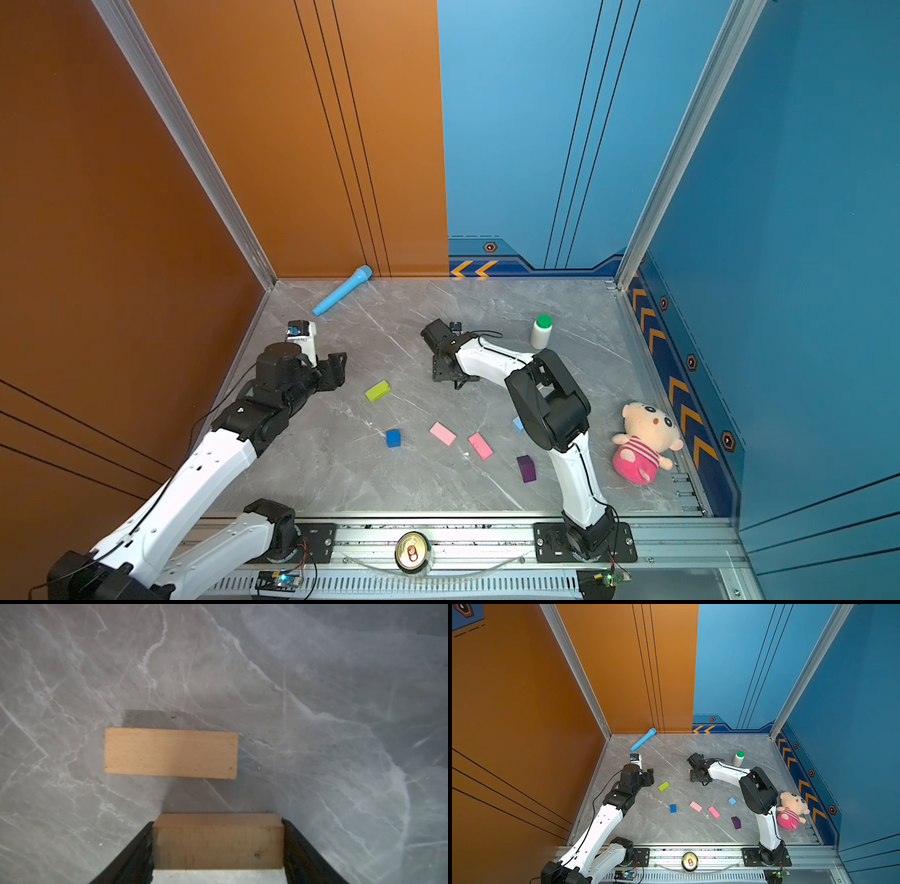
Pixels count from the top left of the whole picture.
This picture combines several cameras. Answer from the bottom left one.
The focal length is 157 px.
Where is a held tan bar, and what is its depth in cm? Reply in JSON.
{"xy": [218, 846], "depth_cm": 8.7}
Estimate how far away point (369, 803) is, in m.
0.102
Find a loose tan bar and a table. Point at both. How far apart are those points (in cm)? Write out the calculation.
Loose tan bar: at (170, 753), depth ≈ 8.8 cm
Table: at (315, 700), depth ≈ 10.1 cm
Offset across the image ≈ 9.4 cm
Depth offset = 10.1 - 8.8 = 1.3 cm
Total distance = √(offset across the image² + depth offset²) = √(9.4² + 1.3²) = 9.5 cm
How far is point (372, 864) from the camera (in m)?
0.103
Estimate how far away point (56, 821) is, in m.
0.104
